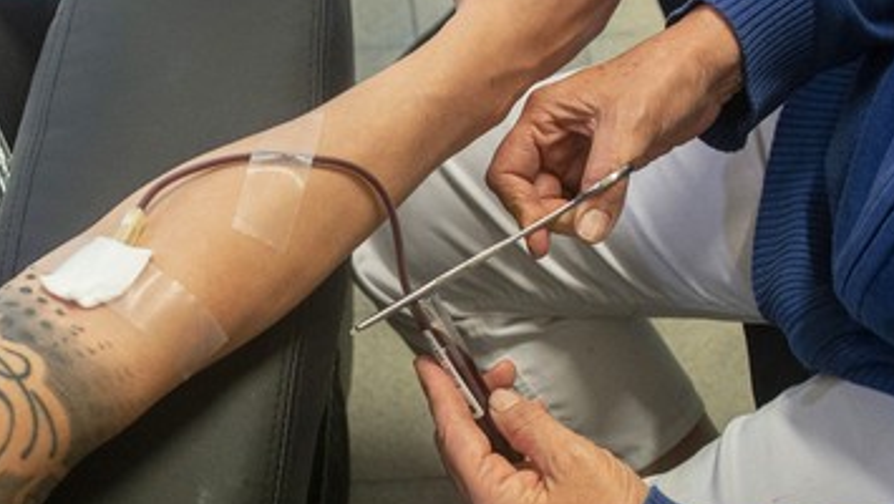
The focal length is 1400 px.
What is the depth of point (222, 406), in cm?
58.7
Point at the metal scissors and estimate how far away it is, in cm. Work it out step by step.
Pixel: (497, 245)
Edges: (353, 331), (633, 167)
Span in the image = sqrt((633 - 353)**2 + (331 - 167)**2) = 324 px
Actual span ~ 14.9 cm
Distance = focal length * actual span / span in the image = 1400 * 14.9 / 324 = 64.4 cm
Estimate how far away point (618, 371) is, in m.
0.837
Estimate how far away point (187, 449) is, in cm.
57.6
